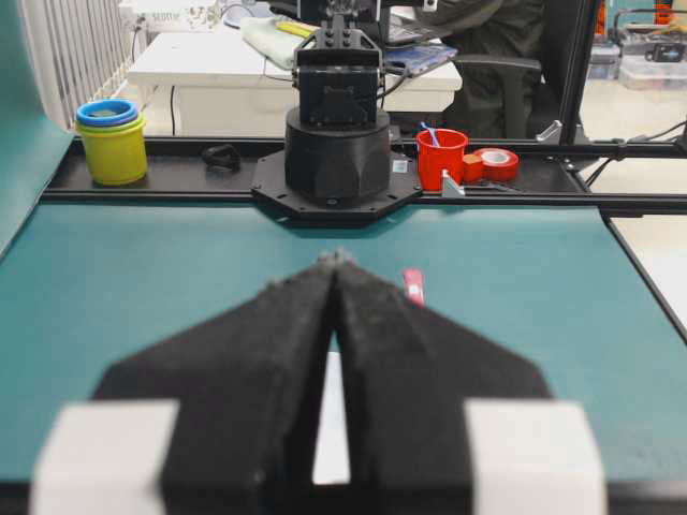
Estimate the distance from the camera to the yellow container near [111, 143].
81.2 cm or so.
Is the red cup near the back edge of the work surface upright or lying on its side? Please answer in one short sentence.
The red cup is upright.
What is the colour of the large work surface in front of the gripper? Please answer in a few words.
Teal green
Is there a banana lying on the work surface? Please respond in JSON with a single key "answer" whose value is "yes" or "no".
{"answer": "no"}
